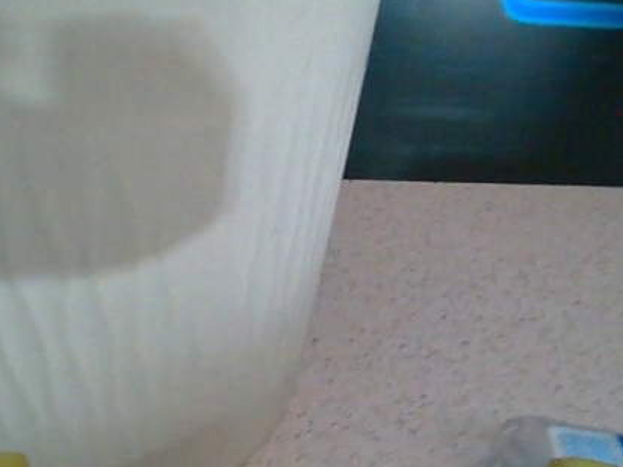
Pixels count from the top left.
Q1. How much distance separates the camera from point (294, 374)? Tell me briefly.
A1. Its depth is about 30.6 centimetres.

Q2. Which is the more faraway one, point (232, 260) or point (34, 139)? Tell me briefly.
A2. I'd go with point (232, 260).

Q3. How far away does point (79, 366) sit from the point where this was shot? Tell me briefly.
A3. About 18.3 centimetres from the camera.

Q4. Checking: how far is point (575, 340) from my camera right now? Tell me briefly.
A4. 38.6 centimetres from the camera.

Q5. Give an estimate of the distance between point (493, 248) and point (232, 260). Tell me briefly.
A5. Just about 32.6 centimetres.

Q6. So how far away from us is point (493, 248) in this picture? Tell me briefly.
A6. About 46.6 centimetres from the camera.

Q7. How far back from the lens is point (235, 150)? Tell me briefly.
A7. The depth is 15.9 centimetres.

